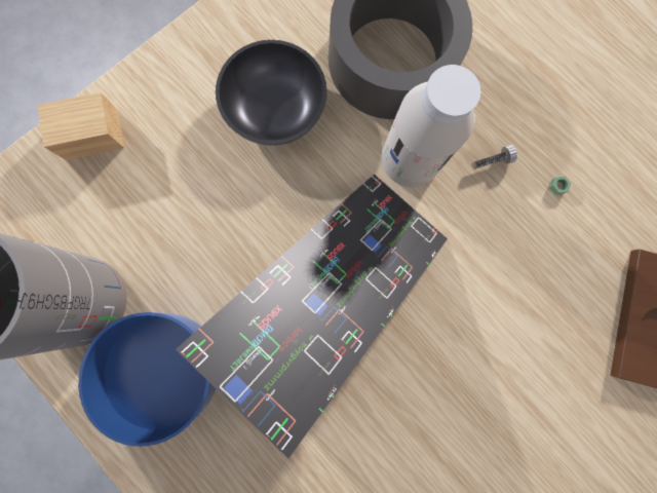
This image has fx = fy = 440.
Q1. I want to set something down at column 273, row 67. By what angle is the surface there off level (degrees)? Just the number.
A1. 42

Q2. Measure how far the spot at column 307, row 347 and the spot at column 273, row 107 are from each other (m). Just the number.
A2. 0.201

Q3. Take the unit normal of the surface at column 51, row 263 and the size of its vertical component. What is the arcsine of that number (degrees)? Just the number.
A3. 1

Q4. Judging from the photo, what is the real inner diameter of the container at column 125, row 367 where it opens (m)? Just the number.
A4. 0.081

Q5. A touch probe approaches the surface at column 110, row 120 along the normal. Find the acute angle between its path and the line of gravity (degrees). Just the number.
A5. 89

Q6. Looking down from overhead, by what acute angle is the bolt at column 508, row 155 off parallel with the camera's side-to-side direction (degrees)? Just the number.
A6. 19

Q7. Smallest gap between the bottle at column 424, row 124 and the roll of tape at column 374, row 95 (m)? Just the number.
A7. 0.010

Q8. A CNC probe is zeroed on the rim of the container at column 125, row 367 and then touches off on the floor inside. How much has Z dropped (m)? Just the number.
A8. 0.029

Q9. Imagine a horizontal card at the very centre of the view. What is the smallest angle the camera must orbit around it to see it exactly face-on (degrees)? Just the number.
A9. 8

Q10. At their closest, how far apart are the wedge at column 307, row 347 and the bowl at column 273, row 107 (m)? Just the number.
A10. 0.056

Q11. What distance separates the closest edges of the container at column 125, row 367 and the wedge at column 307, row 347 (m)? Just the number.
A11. 0.006

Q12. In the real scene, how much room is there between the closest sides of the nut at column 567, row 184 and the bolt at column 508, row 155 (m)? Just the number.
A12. 0.034

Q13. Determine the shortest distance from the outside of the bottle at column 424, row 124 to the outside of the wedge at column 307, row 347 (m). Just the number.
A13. 0.006

